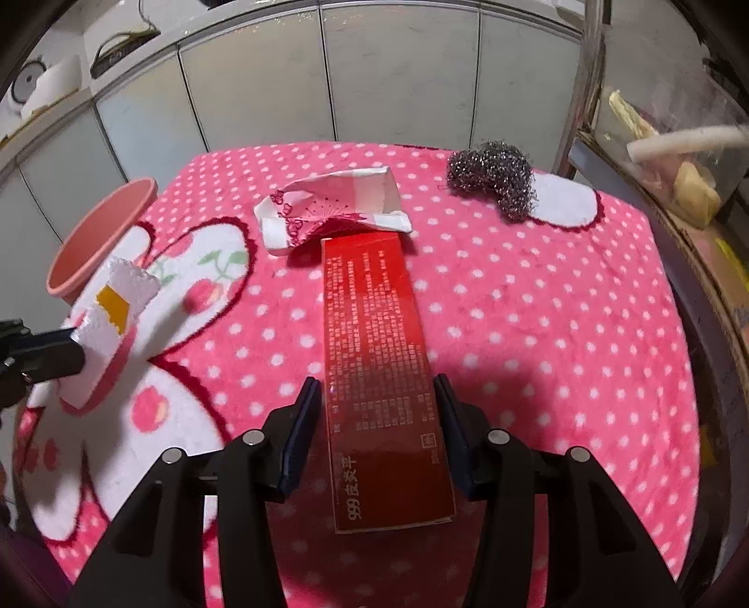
Need the closer of the pink dotted cloth at [550, 328] and the red box at [388, 461] to the camera.
Answer: The red box
Any idea how wide the red box at [388, 461] is (inches)?
Answer: Roughly 1.5 in
I need the actual distance from the red box at [388, 461] to the pink dotted cloth at [550, 328], not the on-screen one. Use inches.
Answer: Roughly 4.5 in
